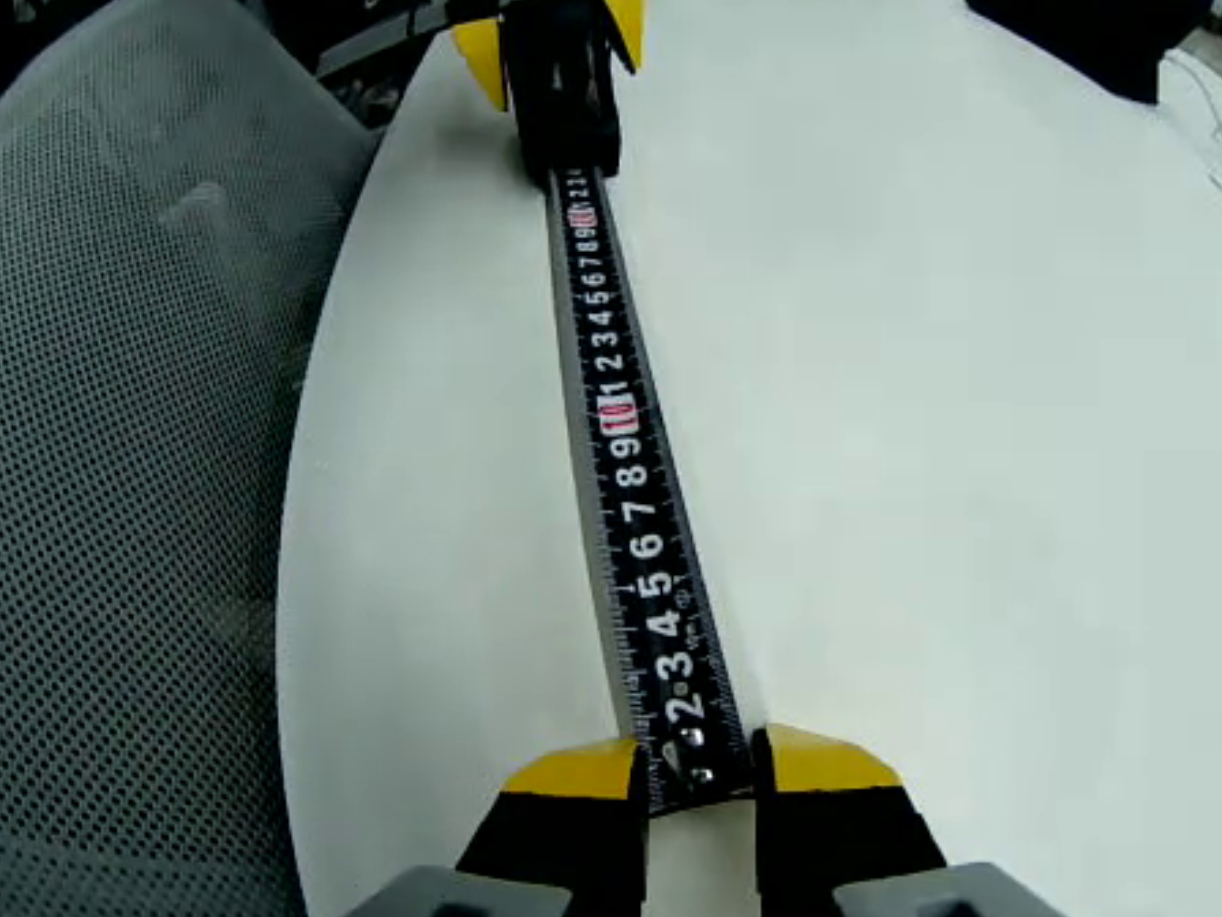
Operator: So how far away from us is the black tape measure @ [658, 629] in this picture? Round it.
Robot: 5in
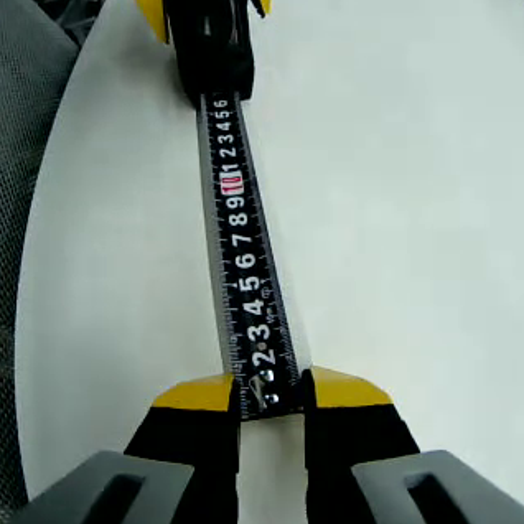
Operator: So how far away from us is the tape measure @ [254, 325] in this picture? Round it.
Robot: 5in
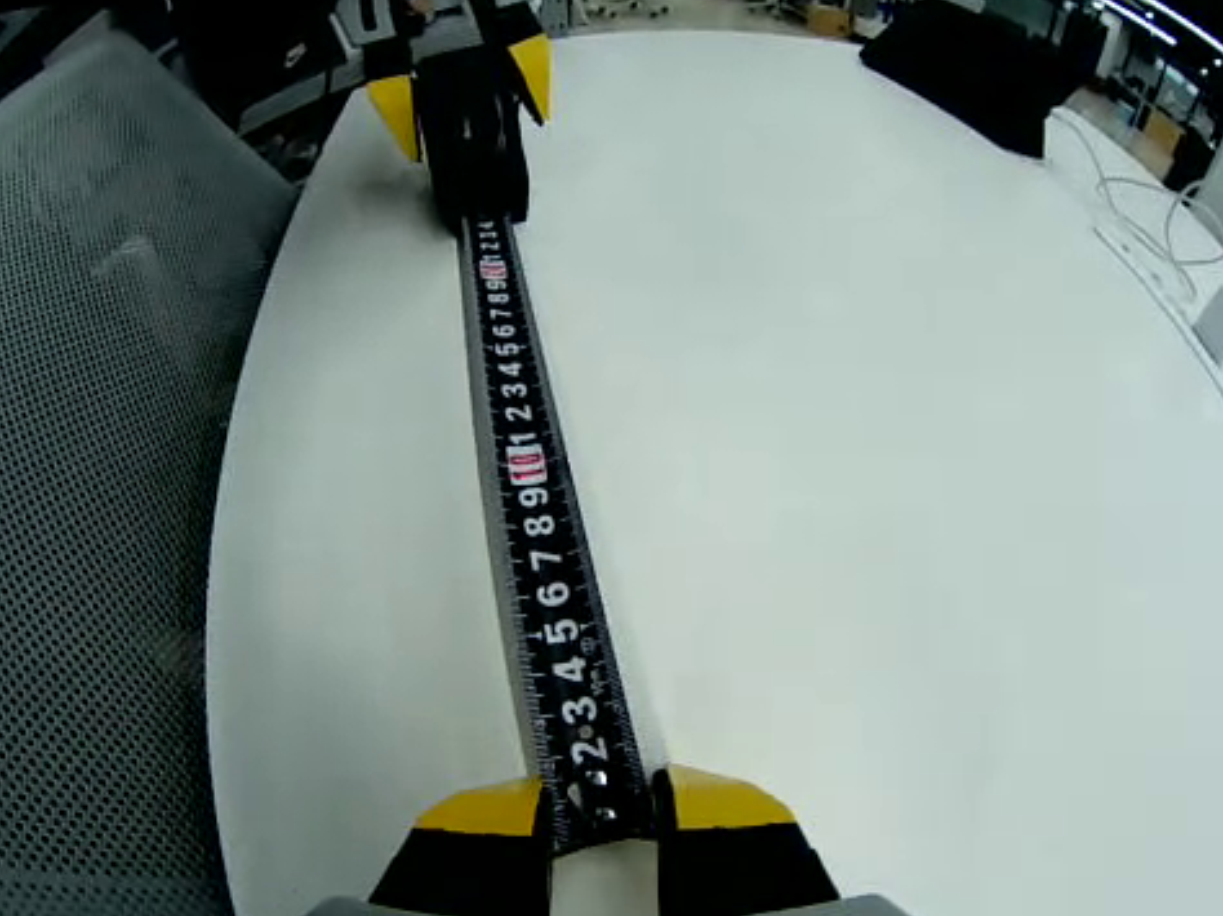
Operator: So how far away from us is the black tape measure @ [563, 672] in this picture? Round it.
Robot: 5in
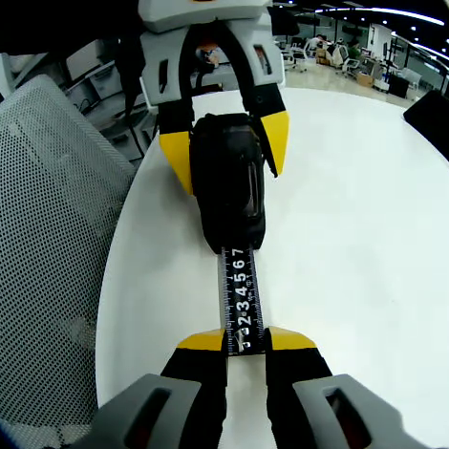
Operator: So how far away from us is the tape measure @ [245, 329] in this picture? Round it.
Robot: 5in
